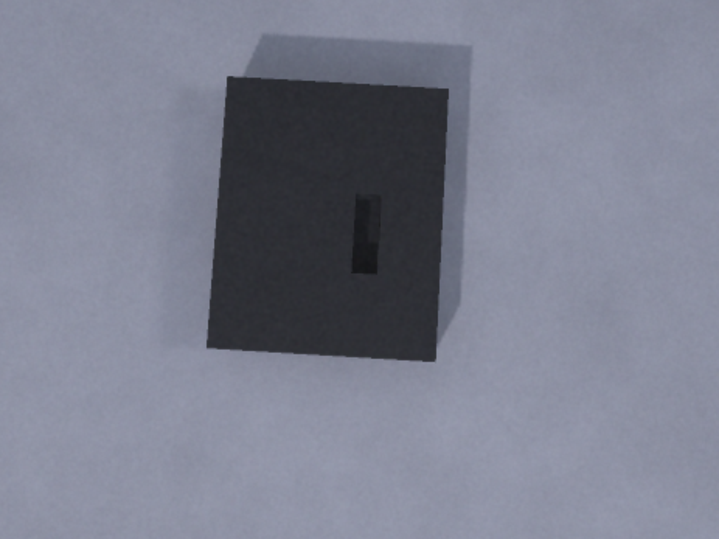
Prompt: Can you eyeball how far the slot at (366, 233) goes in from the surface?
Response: 1.1 cm.

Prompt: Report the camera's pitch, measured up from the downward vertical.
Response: 6 deg.

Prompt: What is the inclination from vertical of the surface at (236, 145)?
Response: 90 deg.

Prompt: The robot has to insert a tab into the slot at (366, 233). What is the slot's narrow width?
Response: 0.9 cm.

